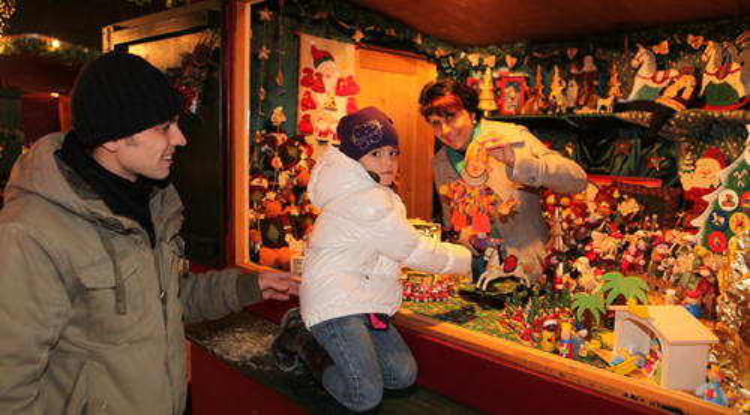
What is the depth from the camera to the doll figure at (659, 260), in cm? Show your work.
Edge pixels: (663, 239), (654, 275)
True span across the view ≈ 16.2 cm
Apparent span = sqrt((663 - 654)^2 + (275 - 239)^2) = 37 px
Focal length ≈ 490 px
Depth = focal length * true span / apparent span = 490 * 16.2 / 37 = 214.5 cm
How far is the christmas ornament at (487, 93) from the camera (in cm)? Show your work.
Edge pixels: (487, 66), (493, 111)
True span across the view ≈ 32.5 cm
Apparent span = sqrt((493 - 487)^2 + (111 - 66)^2) = 45 px
Depth = focal length * true span / apparent span = 490 * 32.5 / 45 = 353.9 cm
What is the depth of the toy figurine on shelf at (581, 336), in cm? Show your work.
Edge pixels: (580, 321), (580, 356)
True span across the view ≈ 13.5 cm
Apparent span = 356 - 321 = 35 px
Depth = focal length * true span / apparent span = 490 * 13.5 / 35 = 189.0 cm
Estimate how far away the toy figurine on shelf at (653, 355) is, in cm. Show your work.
Edge pixels: (657, 338), (650, 377)
True span across the view ≈ 13.9 cm
Apparent span = sqrt((657 - 650)^2 + (377 - 338)^2) = 40 px
Depth = focal length * true span / apparent span = 490 * 13.9 / 40 = 170.3 cm
